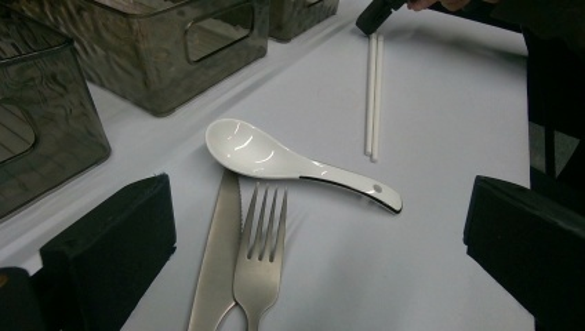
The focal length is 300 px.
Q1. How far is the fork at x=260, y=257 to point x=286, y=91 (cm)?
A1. 16.7 centimetres

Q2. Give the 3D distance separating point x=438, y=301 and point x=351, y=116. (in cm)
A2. 15.8 centimetres

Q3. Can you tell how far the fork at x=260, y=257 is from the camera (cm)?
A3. 16.2 centimetres

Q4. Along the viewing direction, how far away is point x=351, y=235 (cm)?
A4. 17.9 centimetres

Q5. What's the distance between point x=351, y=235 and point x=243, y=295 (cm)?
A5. 7.1 centimetres

